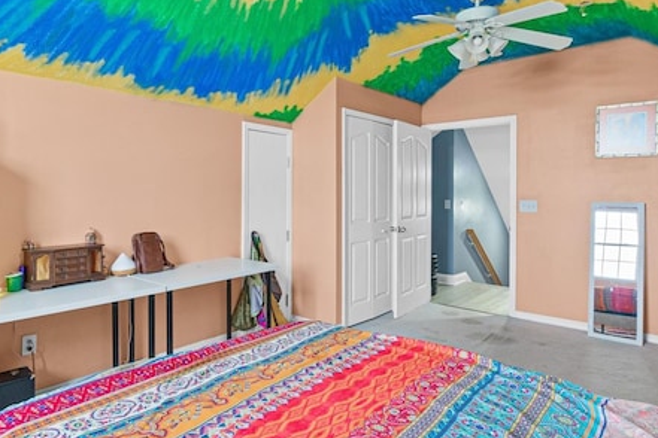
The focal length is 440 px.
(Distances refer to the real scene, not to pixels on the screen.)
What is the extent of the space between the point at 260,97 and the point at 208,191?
95 cm

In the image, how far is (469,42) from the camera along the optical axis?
2889 millimetres

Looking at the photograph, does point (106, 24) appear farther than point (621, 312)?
No

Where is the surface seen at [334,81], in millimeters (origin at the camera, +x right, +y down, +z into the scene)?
(43, -1294, 4106)

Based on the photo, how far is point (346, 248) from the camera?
423 centimetres

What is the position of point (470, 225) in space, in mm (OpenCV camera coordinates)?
(2162, 100, 6947)

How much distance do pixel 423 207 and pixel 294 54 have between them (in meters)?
2.46

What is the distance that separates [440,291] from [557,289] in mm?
1769

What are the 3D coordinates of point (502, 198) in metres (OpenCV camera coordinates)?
(2.57, -0.31, 6.77)

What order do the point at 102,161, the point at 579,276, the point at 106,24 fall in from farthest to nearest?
1. the point at 579,276
2. the point at 102,161
3. the point at 106,24

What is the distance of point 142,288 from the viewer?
266 cm

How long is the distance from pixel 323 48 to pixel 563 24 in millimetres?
2024

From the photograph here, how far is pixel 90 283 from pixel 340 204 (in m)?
2.25

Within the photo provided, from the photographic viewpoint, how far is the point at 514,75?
15.4 feet

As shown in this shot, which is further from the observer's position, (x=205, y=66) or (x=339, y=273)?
(x=339, y=273)

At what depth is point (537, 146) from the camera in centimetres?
461

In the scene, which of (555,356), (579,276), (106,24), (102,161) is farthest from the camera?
(579,276)

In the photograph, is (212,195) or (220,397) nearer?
(220,397)

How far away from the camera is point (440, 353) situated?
6.42ft

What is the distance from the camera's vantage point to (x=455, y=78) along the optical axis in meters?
5.02

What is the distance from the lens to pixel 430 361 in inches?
74.3

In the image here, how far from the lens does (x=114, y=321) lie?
9.62 ft

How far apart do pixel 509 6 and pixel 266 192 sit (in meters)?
2.52
